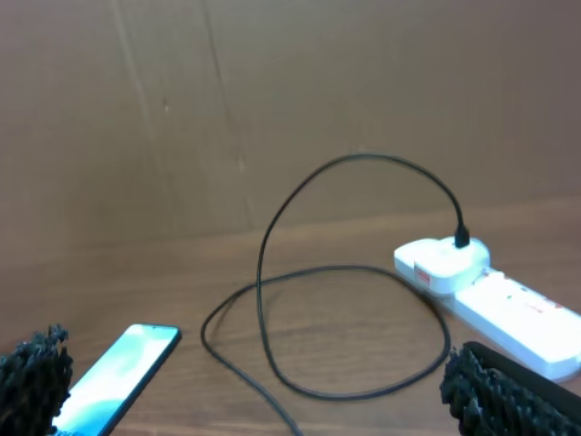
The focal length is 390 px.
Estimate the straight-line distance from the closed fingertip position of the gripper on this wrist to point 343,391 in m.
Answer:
0.27

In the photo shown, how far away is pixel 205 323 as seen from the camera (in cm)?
42.8

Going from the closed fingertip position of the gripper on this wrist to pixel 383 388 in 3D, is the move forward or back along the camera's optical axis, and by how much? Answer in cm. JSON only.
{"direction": "forward", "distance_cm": 23.9}

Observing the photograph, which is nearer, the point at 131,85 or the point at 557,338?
the point at 557,338

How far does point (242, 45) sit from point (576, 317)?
1.646 ft

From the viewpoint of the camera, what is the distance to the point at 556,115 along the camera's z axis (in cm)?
55.0

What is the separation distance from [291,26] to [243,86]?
10.7 cm

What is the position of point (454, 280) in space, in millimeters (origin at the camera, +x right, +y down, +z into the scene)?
(156, 59, 384)

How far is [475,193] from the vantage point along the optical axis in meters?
0.61

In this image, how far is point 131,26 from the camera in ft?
1.85

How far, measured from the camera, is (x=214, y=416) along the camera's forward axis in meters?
0.34

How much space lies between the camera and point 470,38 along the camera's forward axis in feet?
1.72

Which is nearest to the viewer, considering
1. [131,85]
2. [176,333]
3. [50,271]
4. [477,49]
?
[176,333]

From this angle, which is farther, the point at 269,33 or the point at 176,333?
the point at 269,33

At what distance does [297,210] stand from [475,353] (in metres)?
0.56

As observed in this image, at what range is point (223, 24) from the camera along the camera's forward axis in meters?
0.55

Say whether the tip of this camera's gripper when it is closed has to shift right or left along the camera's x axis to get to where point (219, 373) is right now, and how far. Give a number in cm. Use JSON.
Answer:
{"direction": "left", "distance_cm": 6.3}

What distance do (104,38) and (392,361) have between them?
0.59m

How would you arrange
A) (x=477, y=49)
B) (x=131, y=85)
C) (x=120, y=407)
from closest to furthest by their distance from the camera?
(x=120, y=407) → (x=477, y=49) → (x=131, y=85)

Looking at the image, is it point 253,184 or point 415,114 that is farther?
point 253,184

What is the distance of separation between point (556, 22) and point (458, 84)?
0.13 metres

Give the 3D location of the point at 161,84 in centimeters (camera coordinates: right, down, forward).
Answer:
(-20.0, -20.7, 59.5)

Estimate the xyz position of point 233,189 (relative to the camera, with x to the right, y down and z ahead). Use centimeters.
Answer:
(-9.6, -4.7, 65.1)

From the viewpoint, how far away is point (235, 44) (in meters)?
0.56

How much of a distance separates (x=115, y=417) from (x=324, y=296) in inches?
9.79

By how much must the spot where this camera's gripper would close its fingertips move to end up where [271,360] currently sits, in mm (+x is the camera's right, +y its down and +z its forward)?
(-13, 104, 287)

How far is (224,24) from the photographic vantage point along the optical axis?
1.807 feet
